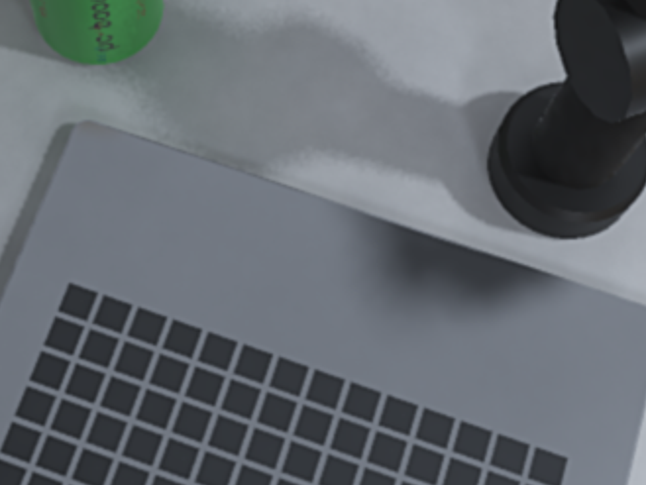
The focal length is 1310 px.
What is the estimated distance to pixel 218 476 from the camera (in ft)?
2.11

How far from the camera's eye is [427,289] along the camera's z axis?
0.69 meters

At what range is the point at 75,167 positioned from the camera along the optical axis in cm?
68.9

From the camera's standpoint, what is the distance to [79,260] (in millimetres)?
673

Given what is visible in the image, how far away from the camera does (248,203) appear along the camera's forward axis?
0.69 m

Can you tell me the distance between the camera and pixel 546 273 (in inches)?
27.35

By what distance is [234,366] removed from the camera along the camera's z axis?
2.176 ft
